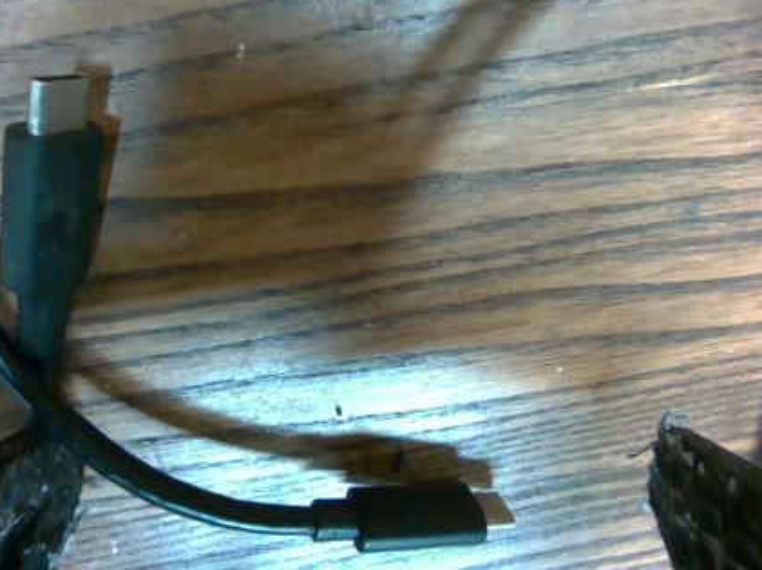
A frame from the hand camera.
**Can you confirm the jaws are lined up with the black plug at (55, 143) to within 0.03 meters? Write 1 for yes and 0 for no.**
0

